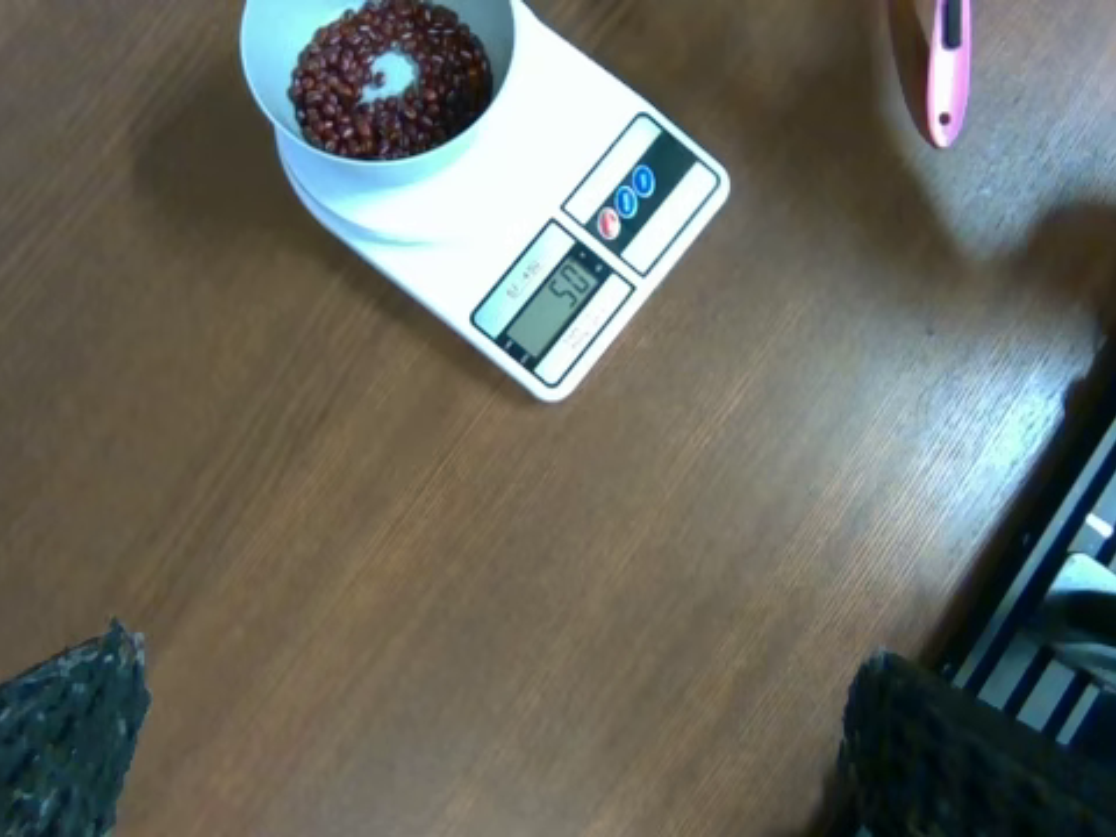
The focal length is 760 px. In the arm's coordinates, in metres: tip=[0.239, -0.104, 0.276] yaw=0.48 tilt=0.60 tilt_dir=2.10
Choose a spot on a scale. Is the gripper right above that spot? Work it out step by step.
Scale: at (628, 229)
Going straight down, the gripper lands at: (523, 567)
Gap right in the image ≈ 0.053 m
Gap up in the image ≈ 0.170 m
Image right, in the arm's axes = (cos(yaw), sin(yaw)) = (cos(0.48), sin(0.48)) = (0.887, 0.462)
Image up, in the arm's axes = (-sin(yaw), cos(yaw)) = (-0.462, 0.887)
Move = gap right × image right + gap up × image up = 0.053 × (0.887, 0.462) + 0.170 × (-0.462, 0.887) = (-0.032, 0.175) m
Goal = tip + move = (0.239, -0.104) + (-0.032, 0.175) = (0.207, 0.071) m
Distance to move = √((-0.032)² + 0.175²) = 0.178 m
Lined up (within 0.02 m)? 0.178 ≥ 0.02, so no
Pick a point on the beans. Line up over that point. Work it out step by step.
Beans: at (384, 68)
Going straight down, the gripper lands at: (523, 567)
Gap right in the image ≈ -0.067 m
Gap up in the image ≈ 0.239 m
Image right, in the arm's axes = (cos(yaw), sin(yaw)) = (cos(0.48), sin(0.48)) = (0.887, 0.462)
Image up, in the arm's axes = (-sin(yaw), cos(yaw)) = (-0.462, 0.887)
Move = gap right × image right + gap up × image up = -0.067 × (0.887, 0.462) + 0.239 × (-0.462, 0.887) = (-0.170, 0.181) m
Goal = tip + move = (0.239, -0.104) + (-0.170, 0.181) = (0.069, 0.077) m
Distance to move = √((-0.170)² + 0.181²) = 0.248 m
Lined up already (within 0.02 m)? 0.248 ≥ 0.02, so no
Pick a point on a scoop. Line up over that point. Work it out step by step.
Scoop: at (945, 56)
Going straight down, the gripper lands at: (523, 567)
Gap right in the image ≈ 0.224 m
Gap up in the image ≈ 0.269 m
Image right, in the arm's axes = (cos(yaw), sin(yaw)) = (cos(0.48), sin(0.48)) = (0.887, 0.462)
Image up, in the arm's axes = (-sin(yaw), cos(yaw)) = (-0.462, 0.887)
Move = gap right × image right + gap up × image up = 0.224 × (0.887, 0.462) + 0.269 × (-0.462, 0.887) = (0.074, 0.342) m
Goal = tip + move = (0.239, -0.104) + (0.074, 0.342) = (0.313, 0.238) m
Distance to move = √(0.074² + 0.342²) = 0.350 m
Lined up already (within 0.02 m)? 0.350 ≥ 0.02, so no
